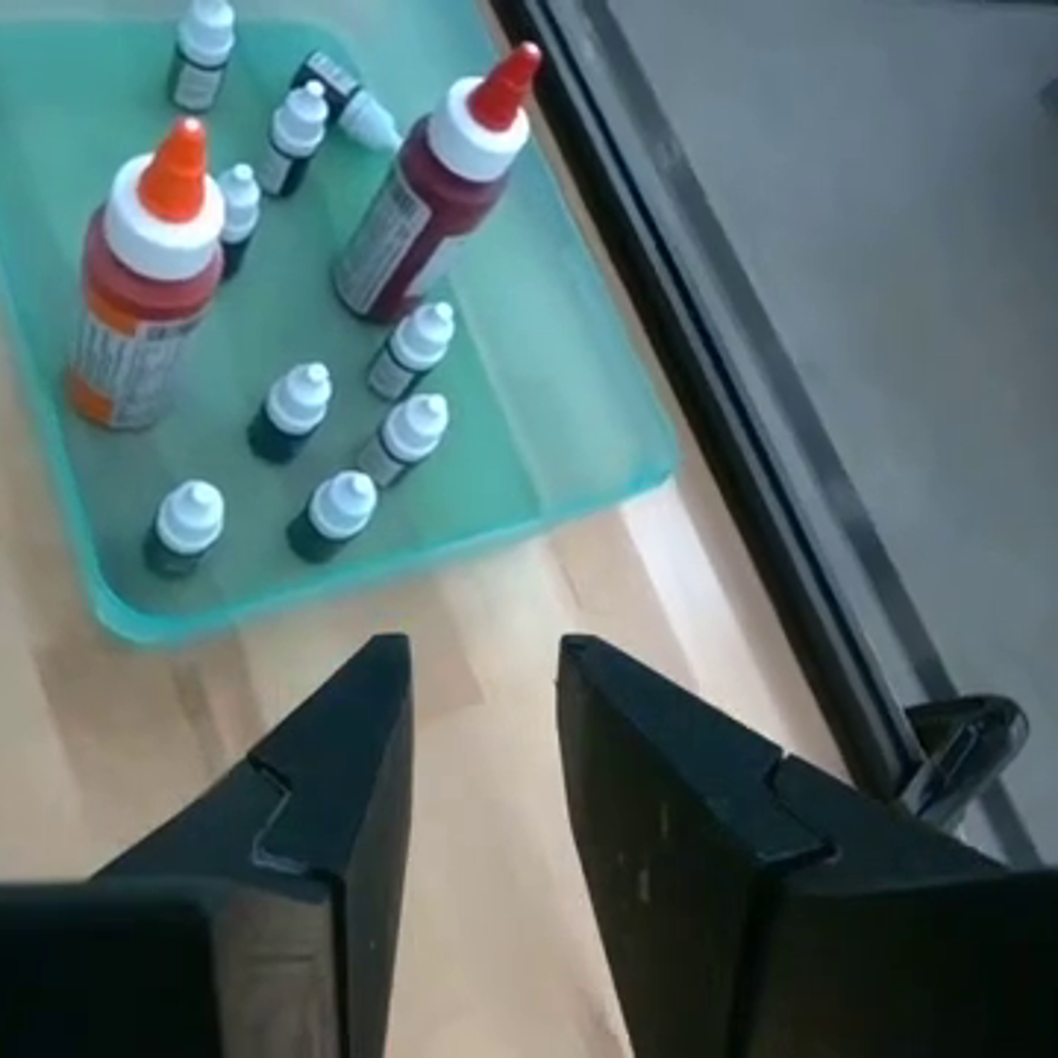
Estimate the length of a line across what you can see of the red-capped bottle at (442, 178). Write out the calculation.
Physical span ≈ 3.4 cm
Edge pixels: (398, 153), (492, 207)
Apparent span = √((492 - 398)² + (207 - 153)²) = 108 px
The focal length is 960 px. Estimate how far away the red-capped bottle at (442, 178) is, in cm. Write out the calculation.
Distance from the camera = focal length × physical span / apparent span = 960 × 3.4 / 108 = 30.2 cm
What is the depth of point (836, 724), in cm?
37.4
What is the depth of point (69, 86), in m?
0.343
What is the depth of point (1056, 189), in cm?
240.8
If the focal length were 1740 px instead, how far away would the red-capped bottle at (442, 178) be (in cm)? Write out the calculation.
Distance from the camera = focal length × physical span / apparent span = 1740 × 3.4 / 108 = 54.8 cm
